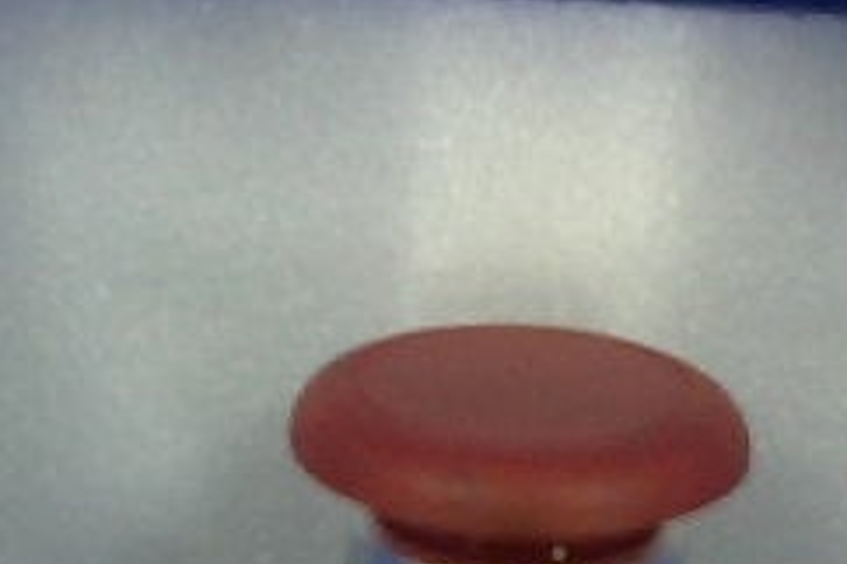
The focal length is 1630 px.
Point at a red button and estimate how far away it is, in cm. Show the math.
Position in the image: (498, 443)
Edge pixels: (291, 436), (745, 460)
Apparent span = √((745 - 291)² + (460 - 436)²) = 455 px
Real span ≈ 3.8 cm
Distance = focal length · real span / apparent span = 1630 · 3.8 / 455 = 13.6 cm
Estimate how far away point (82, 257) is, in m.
0.16
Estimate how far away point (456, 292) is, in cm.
16.0
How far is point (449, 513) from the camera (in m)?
0.13
